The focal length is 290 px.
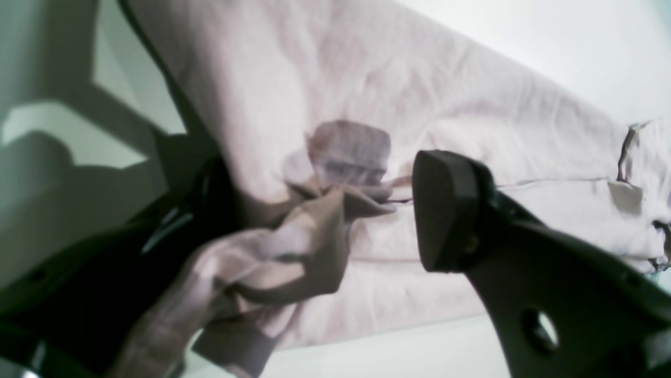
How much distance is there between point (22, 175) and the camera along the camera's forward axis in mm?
93

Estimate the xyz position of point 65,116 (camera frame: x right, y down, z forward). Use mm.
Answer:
(-95, -26, 96)

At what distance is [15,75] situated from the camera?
0.290 ft

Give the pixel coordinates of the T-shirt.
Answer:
(420, 78)

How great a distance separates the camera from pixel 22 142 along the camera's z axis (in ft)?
0.301

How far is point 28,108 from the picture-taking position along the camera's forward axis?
0.091 m

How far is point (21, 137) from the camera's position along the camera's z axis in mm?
91

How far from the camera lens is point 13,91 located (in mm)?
89

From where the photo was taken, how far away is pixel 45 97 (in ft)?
0.306

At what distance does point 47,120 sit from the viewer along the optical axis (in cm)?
9.4
